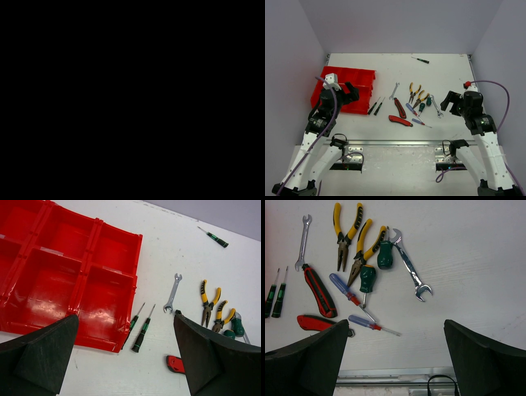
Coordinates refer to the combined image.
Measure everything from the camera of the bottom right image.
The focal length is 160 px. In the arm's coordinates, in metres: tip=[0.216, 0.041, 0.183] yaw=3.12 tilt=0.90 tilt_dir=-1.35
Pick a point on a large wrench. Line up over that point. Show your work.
Large wrench: pixel (409, 265)
Spot straight below the gripper: (423, 312)
Offset right in the picture ≈ -0.027 m
Offset up in the picture ≈ 0.099 m
Picture right, in the arm's axes = (cos(yaw), sin(yaw)) = (cos(3.12), sin(3.12)) = (-1.000, 0.022)
Picture up, in the arm's axes = (-sin(yaw), cos(yaw)) = (-0.022, -1.000)
Move = offset right × picture right + offset up × picture up = -0.027 × (-1.000, 0.022) + 0.099 × (-0.022, -1.000) = (0.025, -0.100) m
Target = tip + move = (0.216, 0.041) + (0.025, -0.100) = (0.241, -0.059) m
Length of the move = √(0.025² + (-0.100)²) = 0.103 m
Lined up already (within 0.02 m)? 0.103 ≥ 0.02, so no
